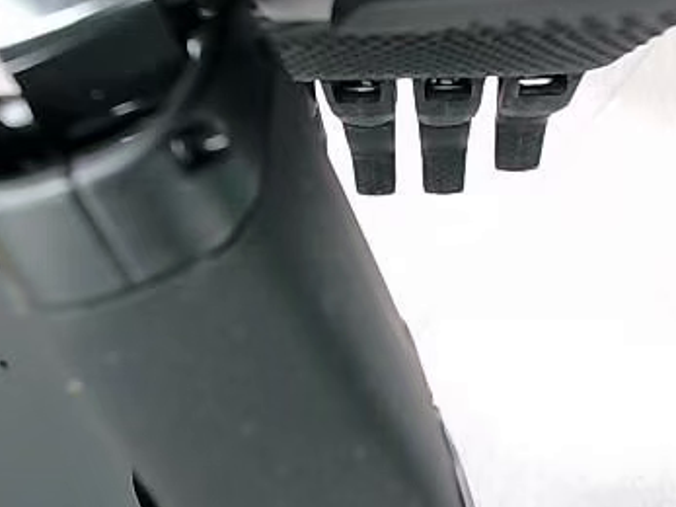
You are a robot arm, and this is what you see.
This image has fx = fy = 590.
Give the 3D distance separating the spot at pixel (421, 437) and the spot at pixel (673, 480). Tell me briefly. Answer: Somewhere around 484 millimetres.
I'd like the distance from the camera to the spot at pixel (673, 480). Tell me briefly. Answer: Close to 458 millimetres.
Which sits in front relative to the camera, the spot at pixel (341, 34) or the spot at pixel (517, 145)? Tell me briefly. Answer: Looks like the spot at pixel (341, 34).
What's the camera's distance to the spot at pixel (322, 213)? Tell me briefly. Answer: The depth is 67 millimetres.
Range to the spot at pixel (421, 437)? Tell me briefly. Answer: It's 79 millimetres away.
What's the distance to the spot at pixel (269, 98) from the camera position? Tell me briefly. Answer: It's 63 millimetres away.
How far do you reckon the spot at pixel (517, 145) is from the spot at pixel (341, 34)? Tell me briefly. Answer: Roughly 96 millimetres in a straight line.
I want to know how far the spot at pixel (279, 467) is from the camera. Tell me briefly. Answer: Somewhere near 70 millimetres.
